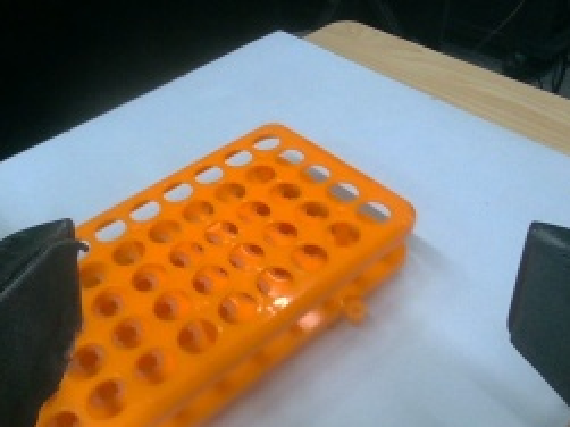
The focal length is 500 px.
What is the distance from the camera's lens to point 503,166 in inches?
14.03

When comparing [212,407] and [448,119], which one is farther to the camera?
[448,119]

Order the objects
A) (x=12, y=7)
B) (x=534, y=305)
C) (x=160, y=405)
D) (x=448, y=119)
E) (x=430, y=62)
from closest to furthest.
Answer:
1. (x=534, y=305)
2. (x=160, y=405)
3. (x=448, y=119)
4. (x=430, y=62)
5. (x=12, y=7)

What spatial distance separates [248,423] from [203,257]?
84 mm

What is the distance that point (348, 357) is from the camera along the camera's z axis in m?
0.259

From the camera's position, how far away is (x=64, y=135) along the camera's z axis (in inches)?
16.70

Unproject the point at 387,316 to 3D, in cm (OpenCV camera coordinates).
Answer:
(5.5, 5.7, 27.6)

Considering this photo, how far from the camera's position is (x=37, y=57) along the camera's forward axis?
3.483 ft

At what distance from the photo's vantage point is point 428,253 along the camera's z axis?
1.003 feet

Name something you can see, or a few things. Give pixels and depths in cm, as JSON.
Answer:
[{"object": "orange rack", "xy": [219, 275], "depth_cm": 24.3}]

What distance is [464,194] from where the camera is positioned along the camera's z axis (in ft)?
1.114

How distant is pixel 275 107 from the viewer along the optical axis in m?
0.430

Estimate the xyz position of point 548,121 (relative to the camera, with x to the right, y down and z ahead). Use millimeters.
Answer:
(214, -75, 421)

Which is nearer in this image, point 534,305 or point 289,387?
point 534,305

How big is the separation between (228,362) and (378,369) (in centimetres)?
8.4

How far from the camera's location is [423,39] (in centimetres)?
147.9

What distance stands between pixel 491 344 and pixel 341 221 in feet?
0.323

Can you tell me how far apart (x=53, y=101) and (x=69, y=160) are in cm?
85.8
